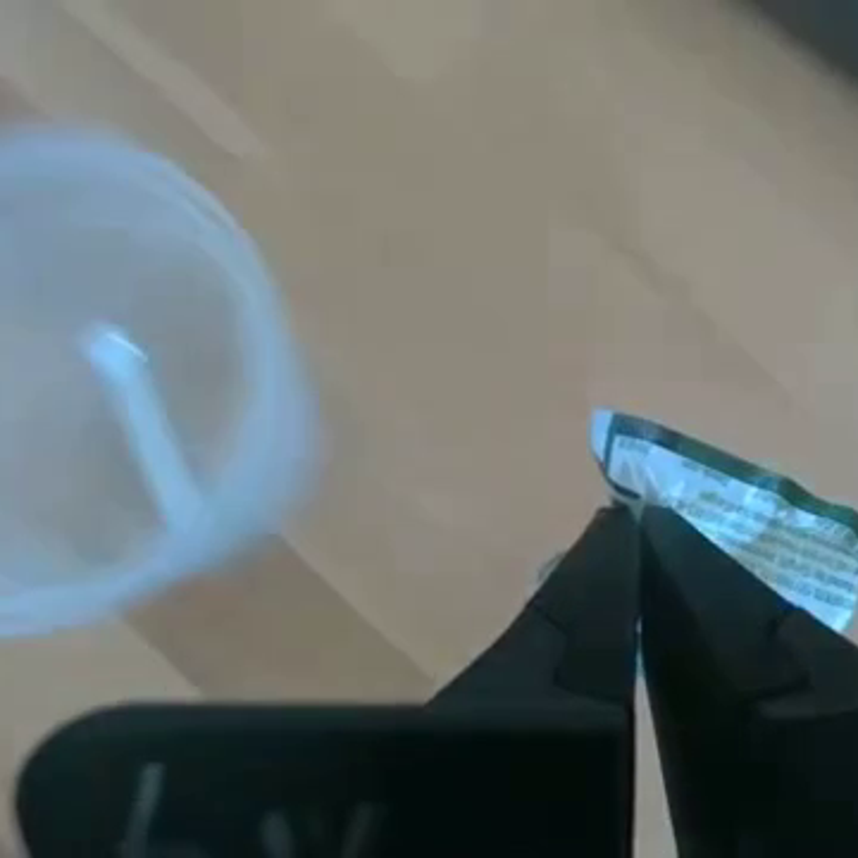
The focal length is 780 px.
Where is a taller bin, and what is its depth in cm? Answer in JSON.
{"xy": [25, 392], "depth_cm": 24.9}
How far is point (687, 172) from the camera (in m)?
0.266
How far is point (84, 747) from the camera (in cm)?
3.4
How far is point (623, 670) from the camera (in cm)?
6.4
